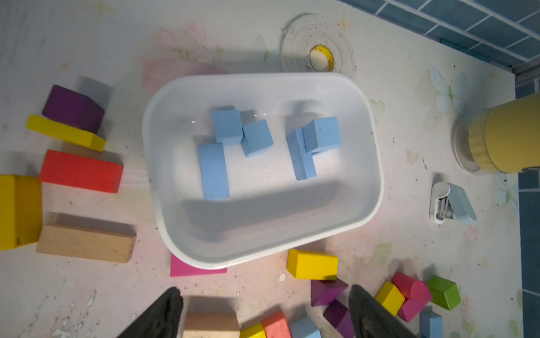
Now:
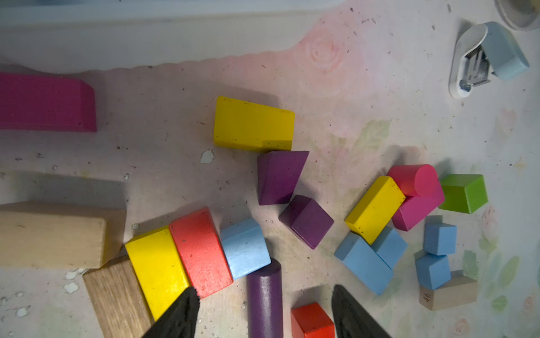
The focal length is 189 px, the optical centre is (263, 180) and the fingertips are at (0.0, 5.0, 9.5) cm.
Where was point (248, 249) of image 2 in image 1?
[308, 336]
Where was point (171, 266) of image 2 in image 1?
out of view
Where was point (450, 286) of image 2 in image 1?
out of view
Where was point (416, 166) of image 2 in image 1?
[411, 278]
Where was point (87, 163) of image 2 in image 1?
[219, 287]
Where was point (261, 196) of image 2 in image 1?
[314, 302]
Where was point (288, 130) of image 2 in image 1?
[335, 268]
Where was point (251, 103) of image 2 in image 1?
[315, 255]
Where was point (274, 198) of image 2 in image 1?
[321, 303]
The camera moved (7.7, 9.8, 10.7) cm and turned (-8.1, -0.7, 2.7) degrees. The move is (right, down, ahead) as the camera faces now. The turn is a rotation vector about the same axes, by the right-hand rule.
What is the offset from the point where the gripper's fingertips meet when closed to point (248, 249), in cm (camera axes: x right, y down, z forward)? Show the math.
In image 1: (308, 336)
Lens distortion: small
Corrected for the turn = (308, 336) rotated by (8.1, 0.7, -2.7) degrees = (312, 294)
Shift in x = 312 - 248 = 64 px
Pixels from centre = 312 - 263 = 49 px
Depth = (focal length · move right - pixels from centre · move ahead) / shift = (189 · 7.7 - 49 · 10.7) / 64 = (1455.3 - 524.3) / 64 = 931 / 64 = 14.5 cm
Right of the camera ≈ -1.2 cm
Down from the camera ≈ 4.9 cm
From the fingertips = (right, down, depth) - fingertips = (-1.2, 4.9, 14.5) - (0.0, 5.0, 9.5) = (-1.2, -0.1, 5.0) cm
Would the fingertips close on that exact spot? no
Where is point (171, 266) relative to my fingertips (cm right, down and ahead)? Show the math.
In image 1: out of view, so can't triangulate
Depth by eye ≈ 13.6 cm
Right of the camera ≈ -6.6 cm
Down from the camera ≈ 5.7 cm
From the fingertips = (right, down, depth) - fingertips = (-6.6, 5.7, 13.6) - (0.0, 5.0, 9.5) = (-6.6, 0.7, 4.1) cm
Would the fingertips close on that exact spot? no
